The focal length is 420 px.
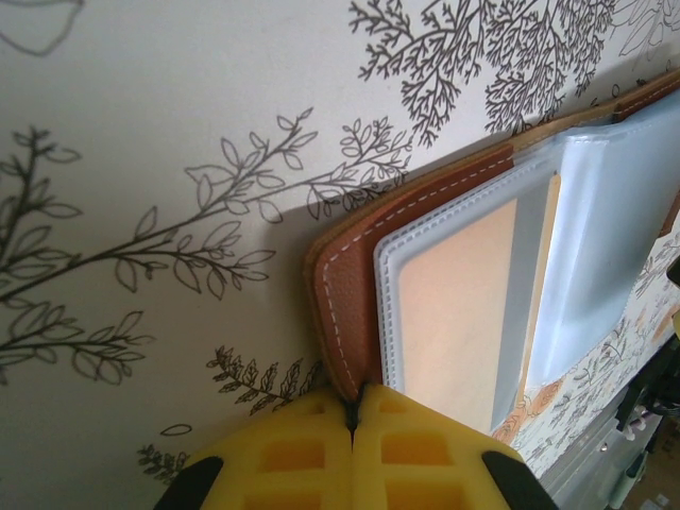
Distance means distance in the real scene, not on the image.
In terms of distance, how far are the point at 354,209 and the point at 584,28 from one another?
74 mm

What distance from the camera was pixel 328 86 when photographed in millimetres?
61

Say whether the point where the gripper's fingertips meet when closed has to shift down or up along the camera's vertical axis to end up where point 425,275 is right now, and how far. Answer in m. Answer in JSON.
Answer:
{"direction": "up", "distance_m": 0.030}

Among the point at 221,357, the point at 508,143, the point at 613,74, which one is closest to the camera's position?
the point at 221,357

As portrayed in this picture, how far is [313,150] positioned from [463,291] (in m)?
0.048

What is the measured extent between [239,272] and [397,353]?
0.121ft

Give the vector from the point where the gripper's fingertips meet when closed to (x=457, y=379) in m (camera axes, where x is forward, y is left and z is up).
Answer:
(0.013, -0.028, 0.002)

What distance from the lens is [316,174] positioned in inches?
2.60

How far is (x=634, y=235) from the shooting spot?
0.466 ft

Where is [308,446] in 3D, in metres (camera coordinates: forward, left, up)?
(0.065, 0.006, -0.030)

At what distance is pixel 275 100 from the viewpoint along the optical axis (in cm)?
5.7

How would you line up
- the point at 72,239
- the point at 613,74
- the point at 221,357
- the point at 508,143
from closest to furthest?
1. the point at 72,239
2. the point at 221,357
3. the point at 508,143
4. the point at 613,74

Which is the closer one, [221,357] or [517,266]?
[221,357]

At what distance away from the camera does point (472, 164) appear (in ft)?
0.276

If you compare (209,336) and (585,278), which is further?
(585,278)

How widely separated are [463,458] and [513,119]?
0.072 meters

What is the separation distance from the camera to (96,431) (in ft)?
0.199

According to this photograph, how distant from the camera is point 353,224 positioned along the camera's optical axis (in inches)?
2.72

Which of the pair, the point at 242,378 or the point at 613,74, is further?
the point at 613,74

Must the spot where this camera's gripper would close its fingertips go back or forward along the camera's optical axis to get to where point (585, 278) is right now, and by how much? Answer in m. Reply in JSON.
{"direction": "forward", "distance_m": 0.038}

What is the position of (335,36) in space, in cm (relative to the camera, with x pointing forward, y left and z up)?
(5.8, 0.1, 3.1)

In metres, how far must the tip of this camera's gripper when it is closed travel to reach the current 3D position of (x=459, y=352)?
0.030

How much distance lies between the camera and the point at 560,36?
9.1 centimetres

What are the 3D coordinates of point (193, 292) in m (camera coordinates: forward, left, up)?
(0.061, 0.022, -0.005)

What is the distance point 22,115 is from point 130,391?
0.040 meters

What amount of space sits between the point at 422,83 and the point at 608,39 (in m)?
0.067

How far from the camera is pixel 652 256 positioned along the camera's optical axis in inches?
9.01
